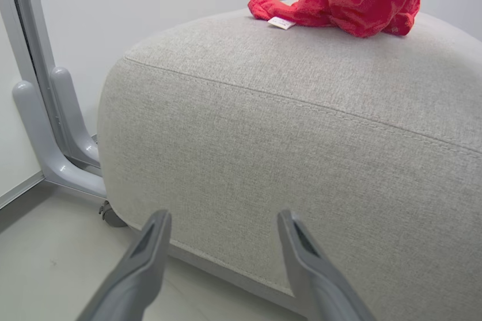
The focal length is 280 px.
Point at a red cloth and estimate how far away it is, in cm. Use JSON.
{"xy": [365, 18], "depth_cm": 29.8}
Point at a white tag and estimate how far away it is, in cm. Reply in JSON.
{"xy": [278, 22], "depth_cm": 33.0}
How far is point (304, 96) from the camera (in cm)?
24.1
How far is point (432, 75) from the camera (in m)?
0.252
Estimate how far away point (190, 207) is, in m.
0.323
